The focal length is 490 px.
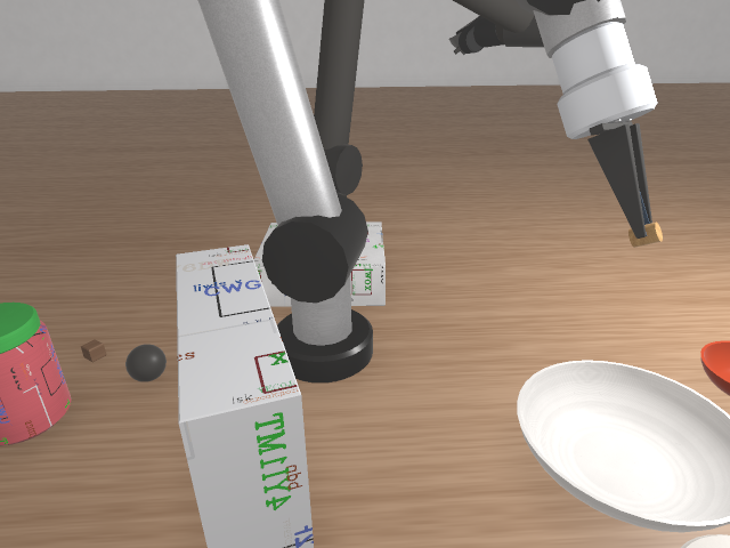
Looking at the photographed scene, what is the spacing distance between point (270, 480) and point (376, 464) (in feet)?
0.553

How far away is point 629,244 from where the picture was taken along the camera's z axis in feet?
2.794

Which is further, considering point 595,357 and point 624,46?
point 595,357

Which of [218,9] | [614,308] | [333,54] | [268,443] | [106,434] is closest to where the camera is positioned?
[268,443]

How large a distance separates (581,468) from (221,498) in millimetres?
302

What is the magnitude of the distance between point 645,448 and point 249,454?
1.178ft

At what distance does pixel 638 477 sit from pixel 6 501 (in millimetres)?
515

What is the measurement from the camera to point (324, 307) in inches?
19.98

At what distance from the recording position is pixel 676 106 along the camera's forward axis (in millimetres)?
2291

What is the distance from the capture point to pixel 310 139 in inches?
17.76

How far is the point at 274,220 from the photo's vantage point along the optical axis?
0.969 meters

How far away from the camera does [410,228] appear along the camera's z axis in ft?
3.038

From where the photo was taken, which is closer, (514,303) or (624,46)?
(624,46)

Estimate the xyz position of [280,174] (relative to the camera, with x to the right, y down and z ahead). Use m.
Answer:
(-0.078, -0.091, 0.450)

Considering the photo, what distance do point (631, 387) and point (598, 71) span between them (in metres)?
0.291

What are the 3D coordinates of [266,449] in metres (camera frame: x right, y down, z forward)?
(-0.054, 0.096, 0.269)

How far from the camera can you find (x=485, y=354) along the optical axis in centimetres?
57.0

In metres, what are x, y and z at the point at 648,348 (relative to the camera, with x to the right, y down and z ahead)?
(0.332, 0.088, 0.578)

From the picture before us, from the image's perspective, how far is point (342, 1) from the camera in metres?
0.726

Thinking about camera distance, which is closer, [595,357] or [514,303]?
[595,357]

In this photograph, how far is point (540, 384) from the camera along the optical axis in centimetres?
46.6

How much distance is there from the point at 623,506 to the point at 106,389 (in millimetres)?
495

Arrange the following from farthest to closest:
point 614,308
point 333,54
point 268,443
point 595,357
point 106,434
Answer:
point 333,54 → point 614,308 → point 595,357 → point 106,434 → point 268,443
